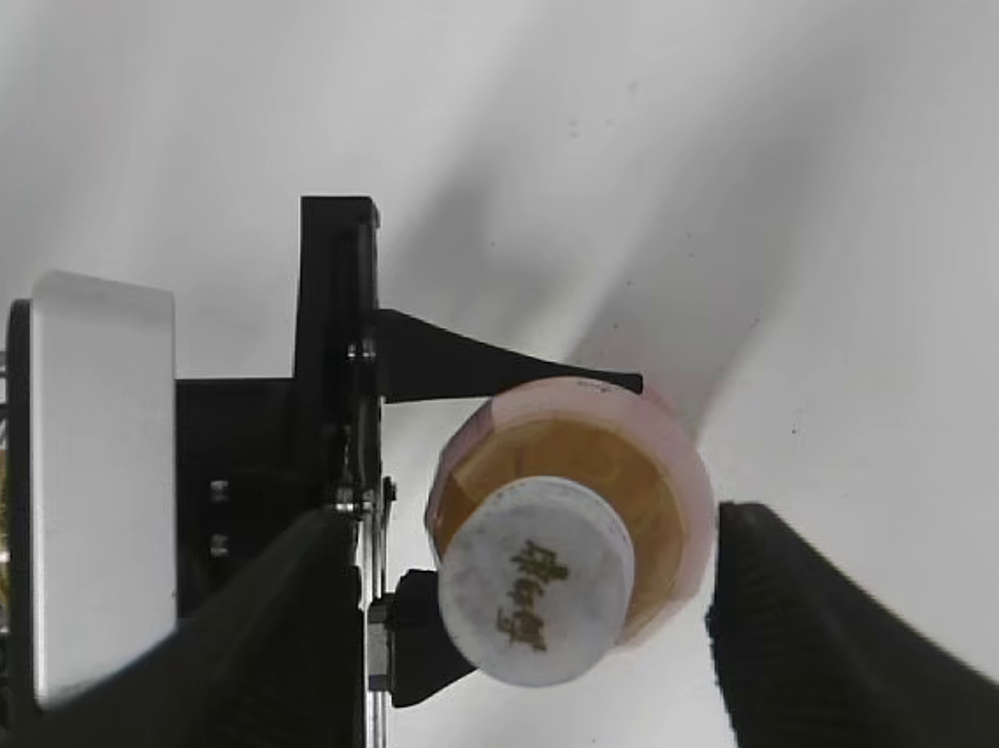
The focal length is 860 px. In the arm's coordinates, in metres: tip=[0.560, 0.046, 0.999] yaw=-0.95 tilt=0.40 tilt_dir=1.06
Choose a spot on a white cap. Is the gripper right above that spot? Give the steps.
White cap: at (536, 569)
Where the gripper would land: (543, 556)
Offset right in the picture ≈ -0.002 m
Offset up in the picture ≈ -0.002 m
Picture right, in the arm's axes = (cos(yaw), sin(yaw)) = (cos(-0.95), sin(-0.95)) = (0.582, -0.813)
Picture up, in the arm's axes = (-sin(yaw), cos(yaw)) = (0.813, 0.582)
Move = offset right * picture right + offset up * picture up = -0.002 * (0.582, -0.813) + (-0.002) * (0.813, 0.582) = (-0.003, 0.000) m
New position = tip + move = (0.560, 0.046) + (-0.003, 0.000) = (0.557, 0.046) m
Distance to move = sqrt((-0.003)^2 + 0.000^2) = 0.003 m
Lined up (within 0.02 m)? 0.003 < 0.02, so yes
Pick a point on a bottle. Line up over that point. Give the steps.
Bottle: at (571, 508)
Where the gripper would land: (543, 556)
Offset right in the picture ≈ 0.003 m
Offset up in the picture ≈ 0.006 m
Picture right, in the arm's axes = (cos(yaw), sin(yaw)) = (cos(-0.95), sin(-0.95)) = (0.582, -0.813)
Picture up, in the arm's axes = (-sin(yaw), cos(yaw)) = (0.813, 0.582)
Move = offset right * picture right + offset up * picture up = 0.003 * (0.582, -0.813) + 0.006 * (0.813, 0.582) = (0.007, 0.001) m
New position = tip + move = (0.560, 0.046) + (0.007, 0.001) = (0.567, 0.047) m
Distance to move = sqrt(0.007^2 + 0.001^2) = 0.007 m
Lined up before moving (within 0.02 m)? 0.007 < 0.02, so yes
